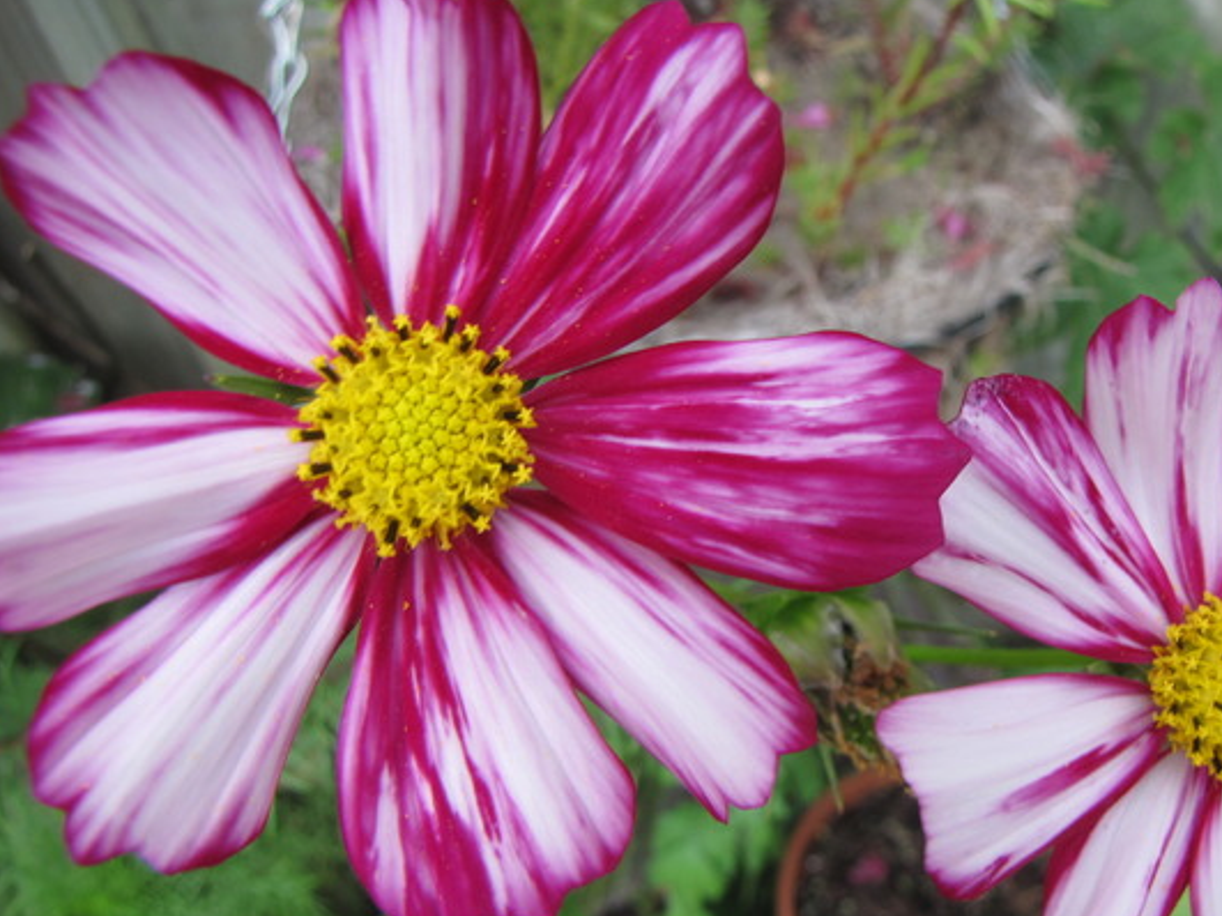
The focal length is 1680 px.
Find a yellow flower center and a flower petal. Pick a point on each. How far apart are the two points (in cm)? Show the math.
Yellow flower center: at (415, 431), depth ~ 14.2 cm
Flower petal: at (758, 454), depth ~ 13.2 cm
Gap in the image plane ~ 2.9 cm
Depth gap = 14.2 - 13.2 = 1.0 cm
Total distance = sqrt(gap in the image plane**2 + depth gap**2) = sqrt(2.9**2 + 1.0**2) = 3.1 cm
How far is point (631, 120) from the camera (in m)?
0.133
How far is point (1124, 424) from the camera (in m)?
0.143
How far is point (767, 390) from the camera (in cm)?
13.2
